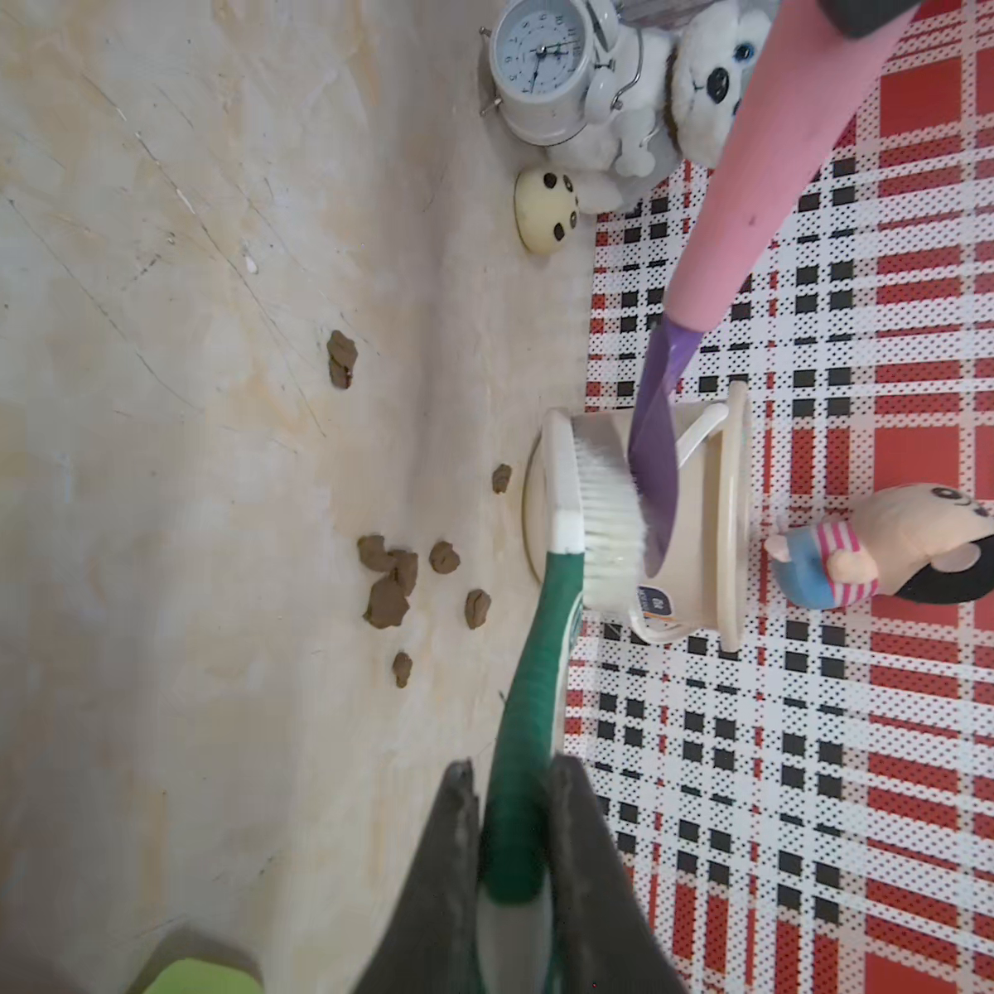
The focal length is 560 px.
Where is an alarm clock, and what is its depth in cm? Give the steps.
Position in the image: (556, 39)
Opposite edges: (491, 72), (614, 72)
Size in pixels = 614 - 491 = 123 px
Actual size ≈ 8.7 cm
Distance = focal length * actual size / size in pixels = 560 * 8.7 / 123 = 39.6 cm
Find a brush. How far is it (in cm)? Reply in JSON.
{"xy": [595, 512], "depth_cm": 16.2}
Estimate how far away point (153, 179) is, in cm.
20.8
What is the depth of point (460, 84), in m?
0.396
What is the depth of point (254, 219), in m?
0.248
